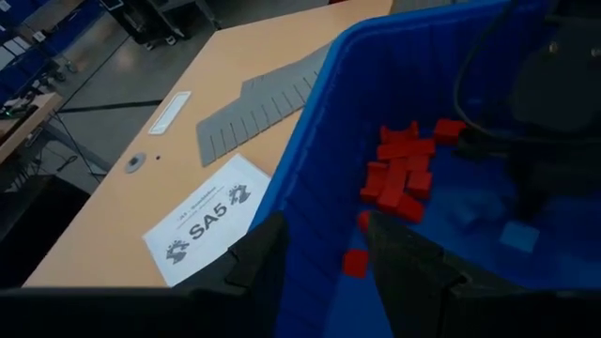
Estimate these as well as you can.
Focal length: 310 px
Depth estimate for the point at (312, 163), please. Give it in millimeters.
345 mm
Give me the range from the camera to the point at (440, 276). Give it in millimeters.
63 mm
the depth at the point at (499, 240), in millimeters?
378 mm
